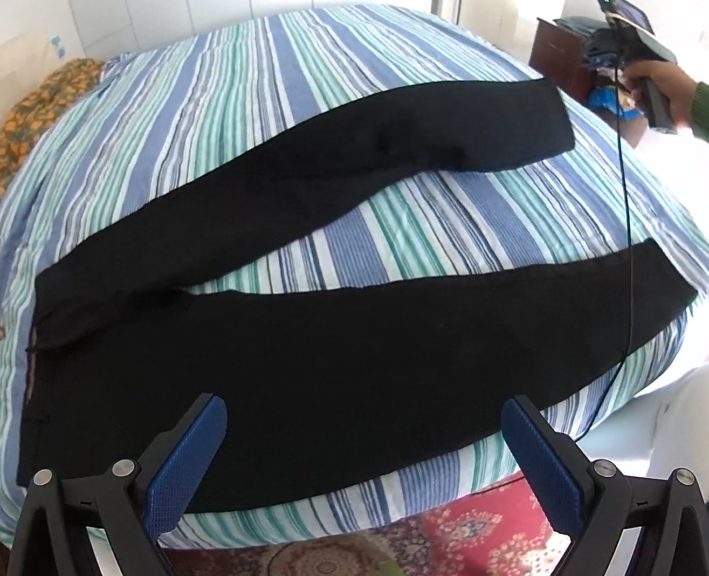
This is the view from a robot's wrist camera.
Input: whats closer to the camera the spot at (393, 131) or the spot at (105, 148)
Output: the spot at (393, 131)
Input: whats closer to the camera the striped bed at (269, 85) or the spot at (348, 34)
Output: the striped bed at (269, 85)
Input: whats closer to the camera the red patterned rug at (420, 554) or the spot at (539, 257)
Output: the spot at (539, 257)
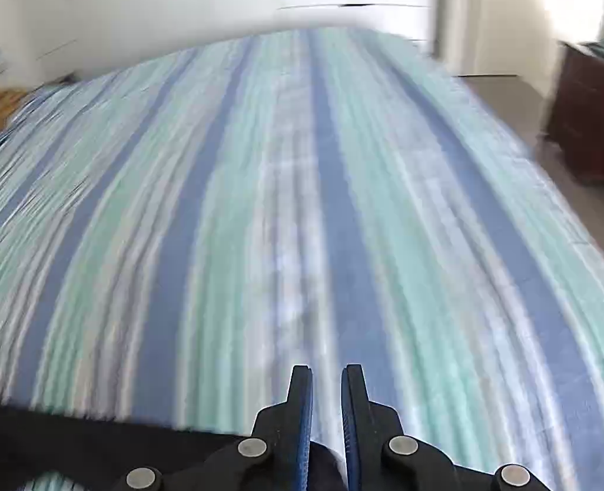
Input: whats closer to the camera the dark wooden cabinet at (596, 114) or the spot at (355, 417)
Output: the spot at (355, 417)
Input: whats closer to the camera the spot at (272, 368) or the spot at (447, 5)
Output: the spot at (272, 368)
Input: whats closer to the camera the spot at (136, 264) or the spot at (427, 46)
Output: the spot at (136, 264)
